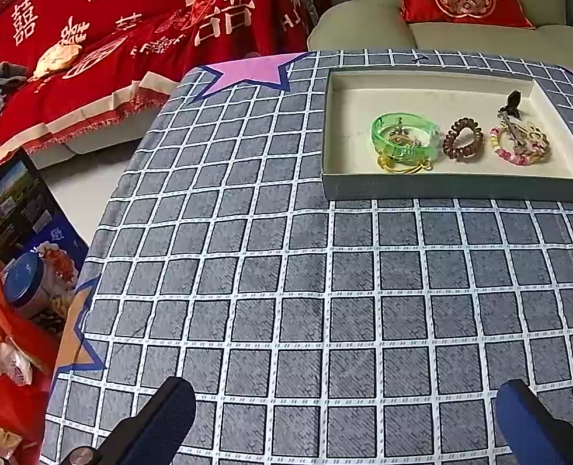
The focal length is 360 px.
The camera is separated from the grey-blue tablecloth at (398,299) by 10.5 in.
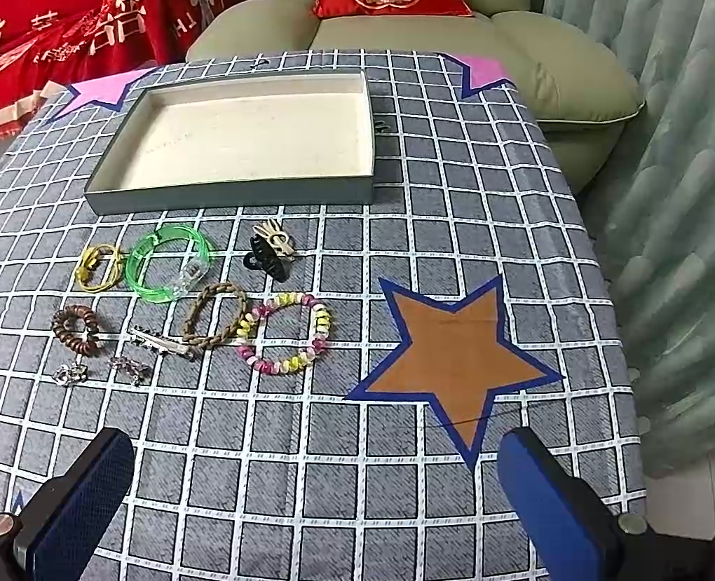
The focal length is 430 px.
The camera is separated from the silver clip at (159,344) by 12.1 in.
